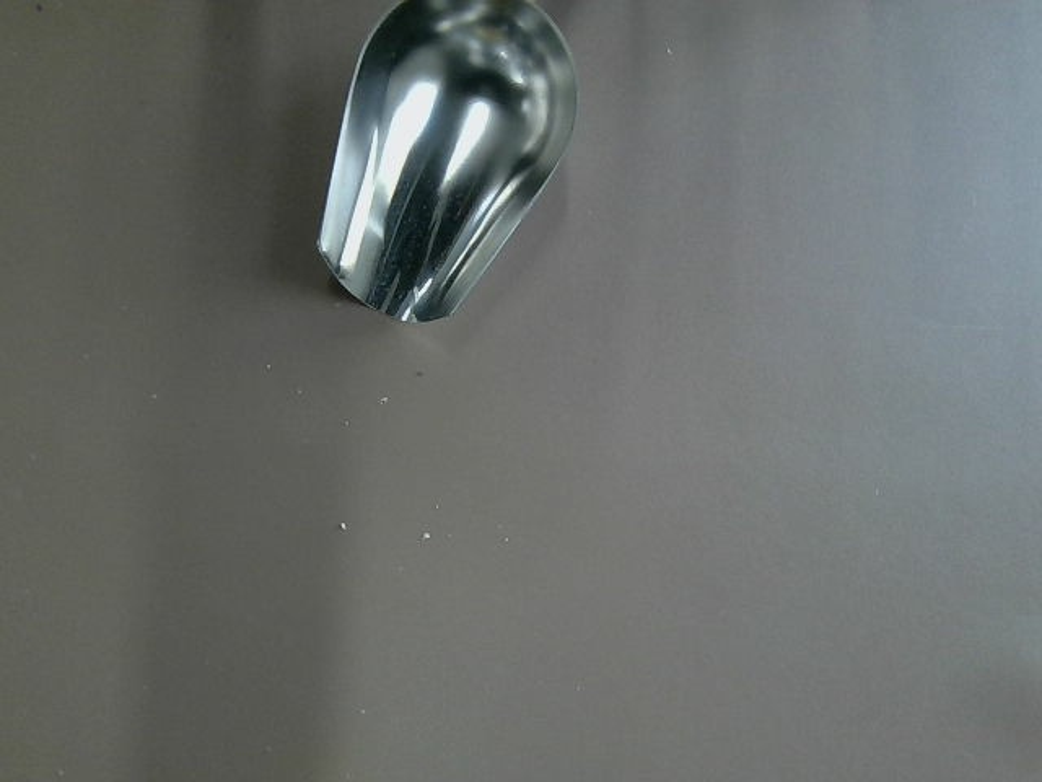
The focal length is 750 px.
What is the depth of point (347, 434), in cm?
35.6
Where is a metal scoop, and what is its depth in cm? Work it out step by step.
Pixel: (461, 101)
Edges: (340, 133), (547, 179)
Size in the image = √((547 - 340)² + (179 - 133)²) = 212 px
Physical size ≈ 9.2 cm
Depth = focal length × physical size / size in the image = 750 × 9.2 / 212 = 32.5 cm
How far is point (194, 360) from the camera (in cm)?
35.2
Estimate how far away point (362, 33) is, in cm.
36.0
